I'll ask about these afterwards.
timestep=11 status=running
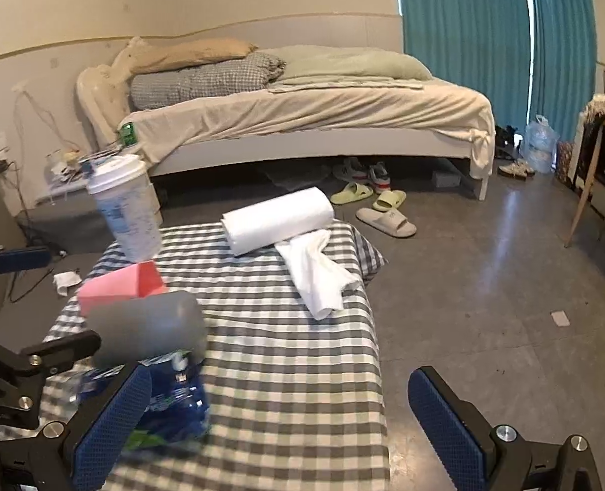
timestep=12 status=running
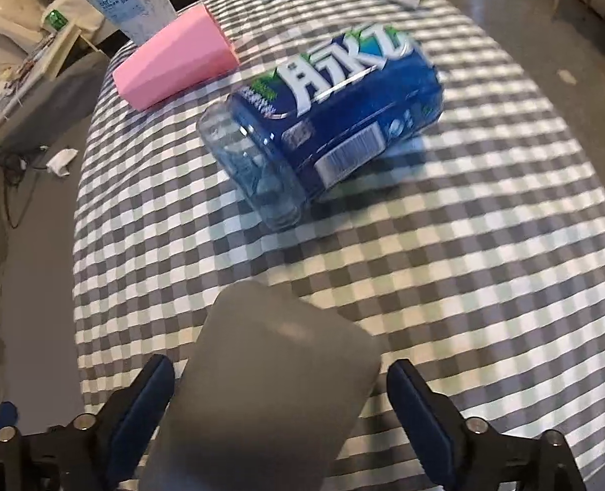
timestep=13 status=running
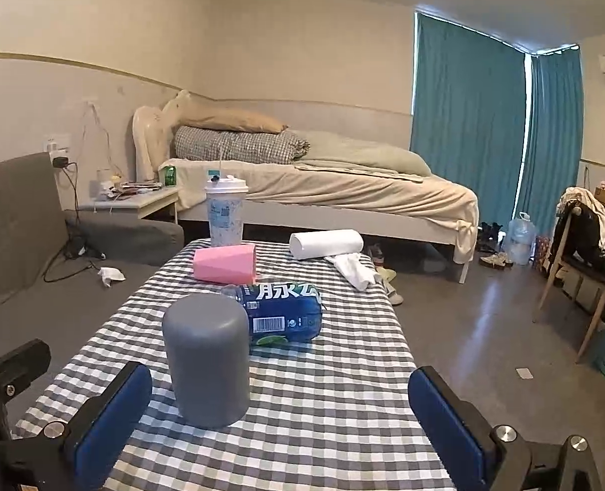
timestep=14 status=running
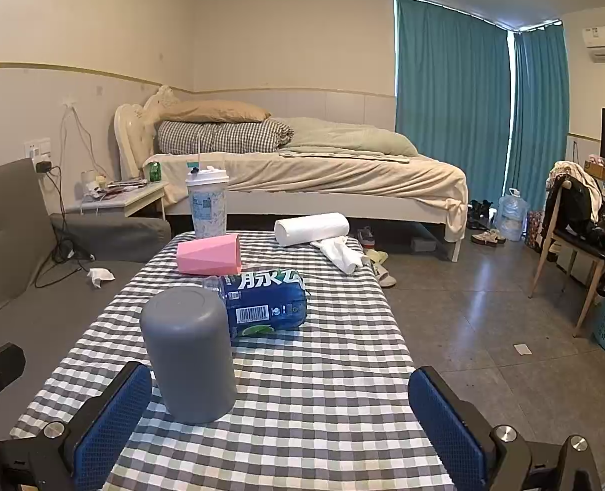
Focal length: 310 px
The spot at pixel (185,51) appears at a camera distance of two hundred forty-nine centimetres.
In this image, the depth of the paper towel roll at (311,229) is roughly fifty-nine centimetres.
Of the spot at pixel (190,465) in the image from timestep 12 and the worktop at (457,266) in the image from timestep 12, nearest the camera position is the spot at pixel (190,465) in the image from timestep 12.
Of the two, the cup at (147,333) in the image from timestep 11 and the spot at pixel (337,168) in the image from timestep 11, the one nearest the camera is the cup at (147,333) in the image from timestep 11.
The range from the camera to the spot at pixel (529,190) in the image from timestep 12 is fourteen centimetres.
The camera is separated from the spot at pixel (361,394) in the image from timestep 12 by ten centimetres.
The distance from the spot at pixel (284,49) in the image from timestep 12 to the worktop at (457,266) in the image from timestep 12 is twenty-one centimetres.
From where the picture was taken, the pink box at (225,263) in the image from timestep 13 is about forty-five centimetres away.
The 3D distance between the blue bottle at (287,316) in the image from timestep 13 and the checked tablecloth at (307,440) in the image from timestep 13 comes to fourteen centimetres.
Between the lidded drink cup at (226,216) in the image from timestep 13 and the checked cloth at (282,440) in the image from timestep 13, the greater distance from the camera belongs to the lidded drink cup.
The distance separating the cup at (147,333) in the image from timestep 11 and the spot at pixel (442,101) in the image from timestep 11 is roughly one hundred fifty-four centimetres.
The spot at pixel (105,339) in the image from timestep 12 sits seventeen centimetres from the camera.
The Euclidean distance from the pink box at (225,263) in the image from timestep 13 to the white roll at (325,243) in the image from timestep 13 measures twenty-two centimetres.
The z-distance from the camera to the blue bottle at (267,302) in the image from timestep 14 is thirty-two centimetres.
